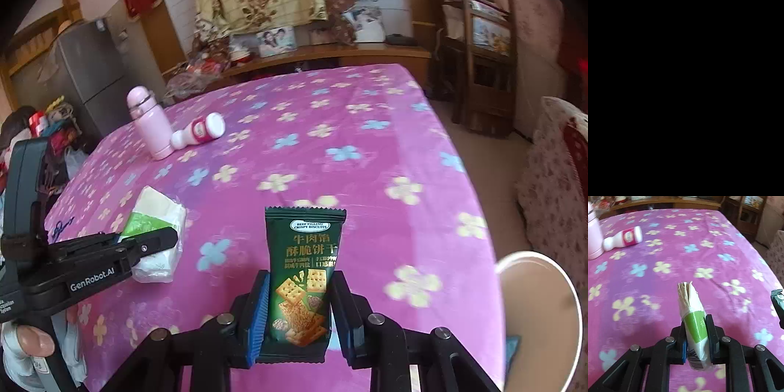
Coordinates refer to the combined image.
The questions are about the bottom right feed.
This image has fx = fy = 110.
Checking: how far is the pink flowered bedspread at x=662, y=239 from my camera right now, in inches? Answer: Approximately 11.7 inches.
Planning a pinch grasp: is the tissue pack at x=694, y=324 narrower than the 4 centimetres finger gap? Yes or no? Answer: Yes
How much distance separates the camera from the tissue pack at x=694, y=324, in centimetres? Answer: Roughly 8.8 centimetres.
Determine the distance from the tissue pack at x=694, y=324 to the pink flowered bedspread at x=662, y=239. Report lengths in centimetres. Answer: I'd say 28.7 centimetres.
